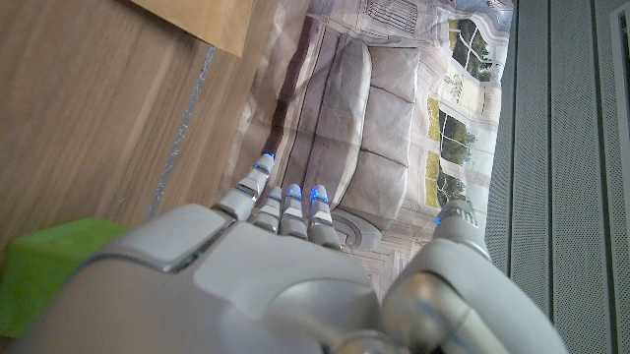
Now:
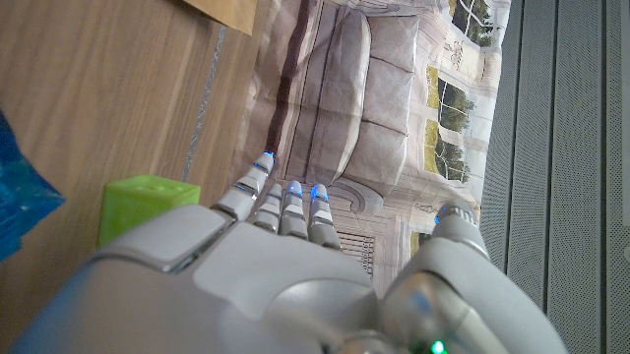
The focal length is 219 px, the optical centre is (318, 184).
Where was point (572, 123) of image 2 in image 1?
[570, 159]
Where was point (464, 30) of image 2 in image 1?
[464, 65]
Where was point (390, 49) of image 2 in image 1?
[391, 79]
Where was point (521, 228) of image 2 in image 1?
[523, 265]
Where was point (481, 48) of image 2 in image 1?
[481, 83]
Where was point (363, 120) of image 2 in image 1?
[362, 149]
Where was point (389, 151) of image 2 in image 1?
[388, 183]
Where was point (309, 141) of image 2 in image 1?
[304, 168]
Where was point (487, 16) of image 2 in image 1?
[486, 52]
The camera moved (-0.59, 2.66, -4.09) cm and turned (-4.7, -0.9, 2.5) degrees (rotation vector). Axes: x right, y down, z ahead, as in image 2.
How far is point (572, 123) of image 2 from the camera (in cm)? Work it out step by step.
In image 1: (570, 159)
Lens distortion: small
With the camera's turn undone = (570, 159) rotated by (4.7, 0.9, -2.5) degrees = (580, 128)
Disparity in x = 580 − 572 = 8 px, too small to triangulate
Estimated depth ≈ 113.9 cm
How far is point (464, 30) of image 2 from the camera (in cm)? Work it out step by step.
In image 1: (464, 65)
Lens distortion: small, but non-square pixels can throw off triangulation
Estimated depth ≈ 76.7 cm
